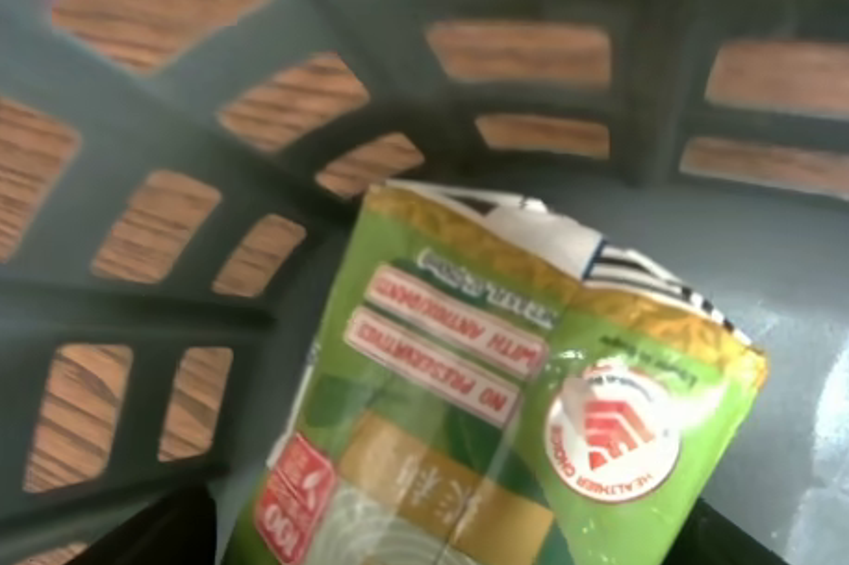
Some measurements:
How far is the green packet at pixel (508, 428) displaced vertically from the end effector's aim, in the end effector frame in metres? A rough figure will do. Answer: Up 0.03 metres
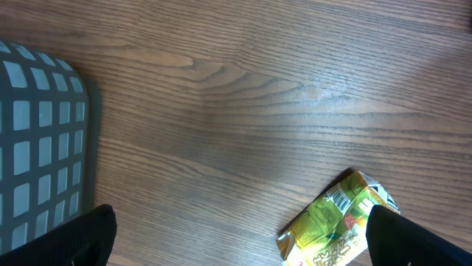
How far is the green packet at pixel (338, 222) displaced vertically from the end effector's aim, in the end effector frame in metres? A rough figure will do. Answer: Down 0.12 metres
